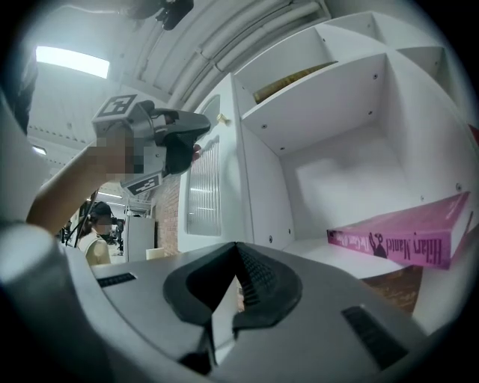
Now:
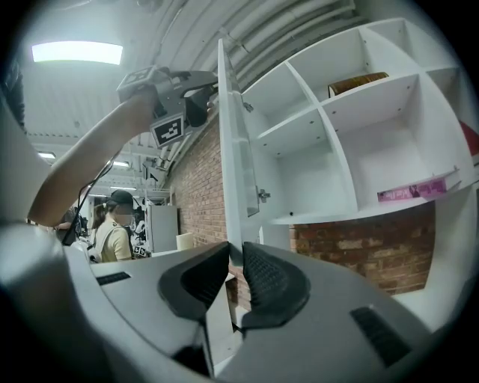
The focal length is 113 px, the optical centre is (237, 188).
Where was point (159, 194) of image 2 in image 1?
[142, 206]
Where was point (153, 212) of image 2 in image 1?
[130, 223]
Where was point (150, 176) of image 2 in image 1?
hidden
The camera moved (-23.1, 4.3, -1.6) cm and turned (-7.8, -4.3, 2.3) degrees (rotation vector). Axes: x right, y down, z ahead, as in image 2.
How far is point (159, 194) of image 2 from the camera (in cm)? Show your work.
In image 1: (142, 206)
Lens distortion: too large to triangulate
Depth ≈ 274.8 cm
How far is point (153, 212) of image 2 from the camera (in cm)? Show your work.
In image 1: (130, 223)
Lens distortion: too large to triangulate
Depth ≈ 176.8 cm
